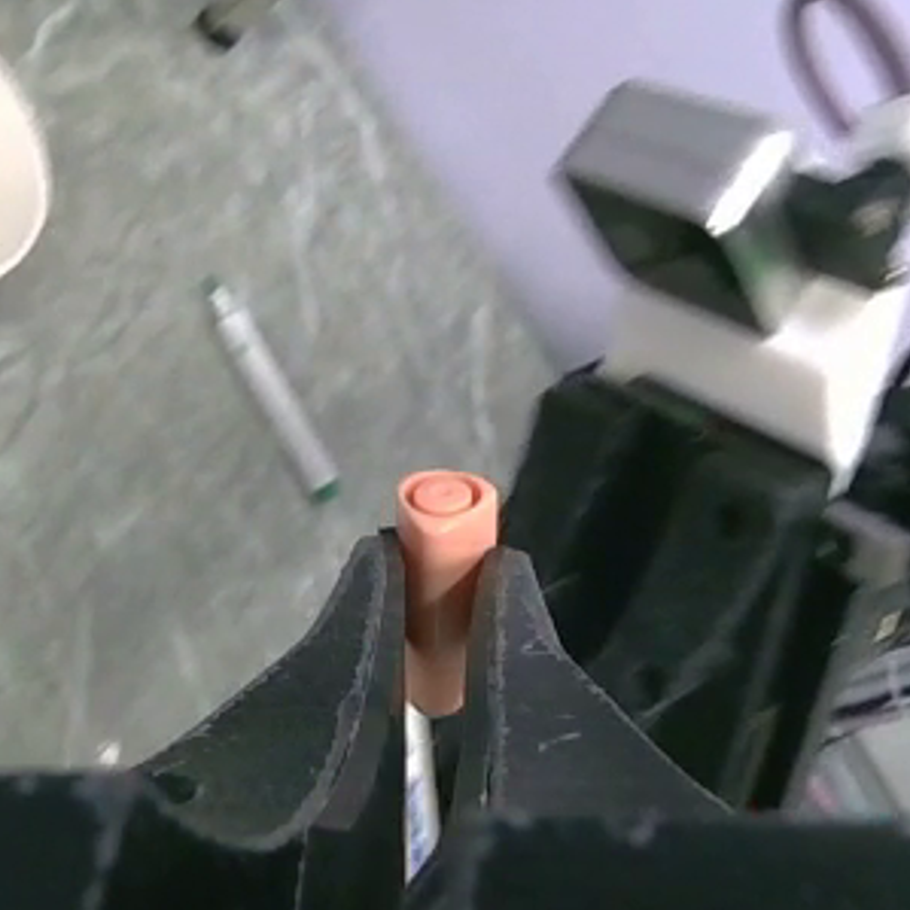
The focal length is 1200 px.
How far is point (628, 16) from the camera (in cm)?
70.5
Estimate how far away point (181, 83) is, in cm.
57.5
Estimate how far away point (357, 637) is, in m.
0.108
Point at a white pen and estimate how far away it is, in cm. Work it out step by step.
Pixel: (235, 324)
Endpoints: (207, 281), (331, 495)
Apparent size = sqrt((331 - 207)^2 + (495 - 281)^2) = 247 px
Actual size ≈ 11.1 cm
Depth = focal length * actual size / apparent size = 1200 * 11.1 / 247 = 53.9 cm
